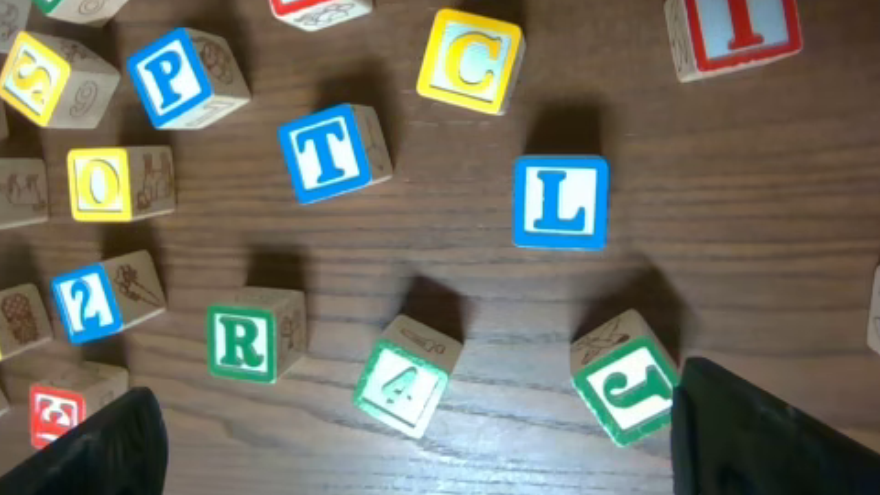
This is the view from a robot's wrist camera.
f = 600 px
Q: What's the move from fingertips to the yellow block at <475, 43>, per gripper axis in cm?
A: 2.3 cm to the right / 3.9 cm up / 13.0 cm forward
Q: Check whether the end effector's approach axis comes within 4 cm of the green-edged cube at <255, 327>.
A: no
Q: distance left right from fingers to the green block at <626, 384> in cm?
A: 7.4 cm to the right
Q: The green-edged cube at <255, 327>: still ahead of the fingertips after they advance 7 cm in the direction they face?
A: yes
